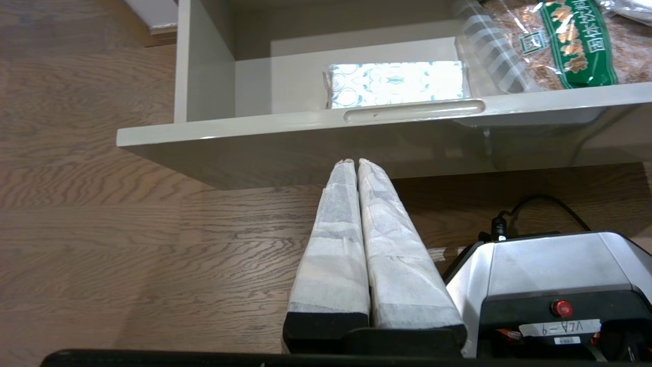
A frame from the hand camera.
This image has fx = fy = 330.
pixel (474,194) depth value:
0.862 m.
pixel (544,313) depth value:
0.579 m.
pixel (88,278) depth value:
0.936 m.
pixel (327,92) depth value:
0.533 m.
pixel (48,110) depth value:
1.064 m.
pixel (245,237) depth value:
0.899 m.
